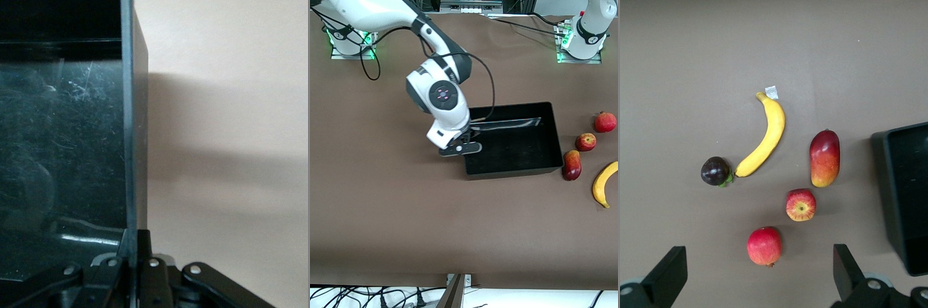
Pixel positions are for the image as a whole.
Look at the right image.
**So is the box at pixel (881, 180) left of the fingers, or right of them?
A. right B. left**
A. right

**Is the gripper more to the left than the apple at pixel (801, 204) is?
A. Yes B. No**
A. Yes

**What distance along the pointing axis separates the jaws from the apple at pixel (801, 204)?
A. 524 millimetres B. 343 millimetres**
B. 343 millimetres

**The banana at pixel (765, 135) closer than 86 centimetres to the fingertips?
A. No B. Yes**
B. Yes

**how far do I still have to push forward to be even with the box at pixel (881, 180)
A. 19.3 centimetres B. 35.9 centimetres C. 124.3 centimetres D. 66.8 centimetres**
B. 35.9 centimetres

